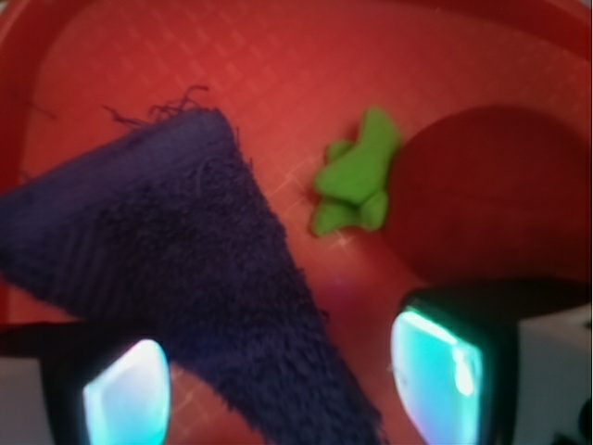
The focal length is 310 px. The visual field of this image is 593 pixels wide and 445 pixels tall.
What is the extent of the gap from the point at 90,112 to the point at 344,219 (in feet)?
0.274

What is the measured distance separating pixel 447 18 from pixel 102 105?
0.112m

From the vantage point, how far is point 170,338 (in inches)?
3.17

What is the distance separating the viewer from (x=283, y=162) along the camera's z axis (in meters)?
0.090

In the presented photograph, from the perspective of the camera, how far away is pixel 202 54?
91 mm

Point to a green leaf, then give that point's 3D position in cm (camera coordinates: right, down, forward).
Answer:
(357, 176), at (2.0, -1.3, 8.1)

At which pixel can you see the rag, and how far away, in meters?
[157, 260], 0.080 meters

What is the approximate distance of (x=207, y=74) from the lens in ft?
0.298

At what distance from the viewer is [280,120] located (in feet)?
0.297

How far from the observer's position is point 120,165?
0.264ft

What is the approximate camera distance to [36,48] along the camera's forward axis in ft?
0.291

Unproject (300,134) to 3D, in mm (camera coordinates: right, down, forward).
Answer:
(6, -27, 90)

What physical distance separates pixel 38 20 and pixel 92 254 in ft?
0.261

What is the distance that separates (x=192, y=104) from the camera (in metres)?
0.090

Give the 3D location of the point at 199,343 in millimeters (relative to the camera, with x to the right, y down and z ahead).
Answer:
(-22, 31, 81)

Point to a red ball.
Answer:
(491, 195)

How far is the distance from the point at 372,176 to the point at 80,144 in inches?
3.44
